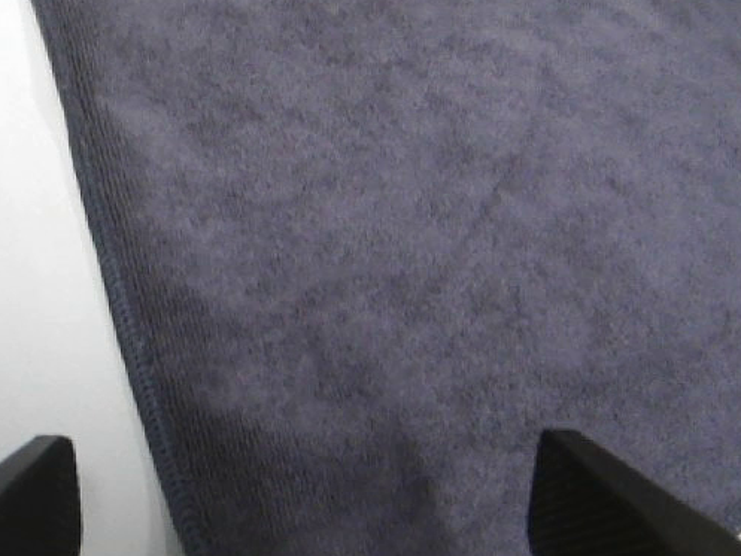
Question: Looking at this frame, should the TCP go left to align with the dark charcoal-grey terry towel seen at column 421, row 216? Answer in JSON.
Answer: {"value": false}

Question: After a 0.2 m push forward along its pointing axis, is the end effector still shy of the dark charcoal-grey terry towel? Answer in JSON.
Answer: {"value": false}

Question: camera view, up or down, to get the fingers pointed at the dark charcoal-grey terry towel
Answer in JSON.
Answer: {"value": "up"}

